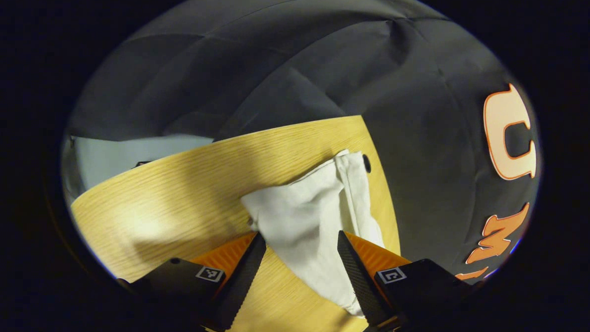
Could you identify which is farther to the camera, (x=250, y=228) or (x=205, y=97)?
(x=205, y=97)

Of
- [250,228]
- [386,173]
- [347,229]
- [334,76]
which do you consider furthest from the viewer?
[386,173]

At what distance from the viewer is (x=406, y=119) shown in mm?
383

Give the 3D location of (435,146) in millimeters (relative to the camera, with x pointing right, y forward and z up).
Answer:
(430, 346, 71)

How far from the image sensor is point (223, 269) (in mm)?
70

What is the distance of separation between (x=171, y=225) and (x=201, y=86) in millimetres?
303

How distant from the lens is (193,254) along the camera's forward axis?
0.103m

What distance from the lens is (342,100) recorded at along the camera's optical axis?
1.467 feet

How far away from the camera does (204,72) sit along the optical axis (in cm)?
21.6

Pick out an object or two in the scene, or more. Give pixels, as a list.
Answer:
- trousers [306,218]
- table [182,193]

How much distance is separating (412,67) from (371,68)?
12.6 centimetres

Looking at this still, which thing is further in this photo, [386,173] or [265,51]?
[386,173]

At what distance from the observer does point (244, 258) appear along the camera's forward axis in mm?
90

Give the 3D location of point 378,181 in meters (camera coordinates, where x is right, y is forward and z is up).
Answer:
(0.268, 0.457, -0.058)

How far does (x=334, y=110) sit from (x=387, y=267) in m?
0.499

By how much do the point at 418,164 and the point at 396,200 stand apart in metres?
0.191

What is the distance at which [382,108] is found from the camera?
1.373 feet

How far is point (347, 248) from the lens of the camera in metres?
0.107
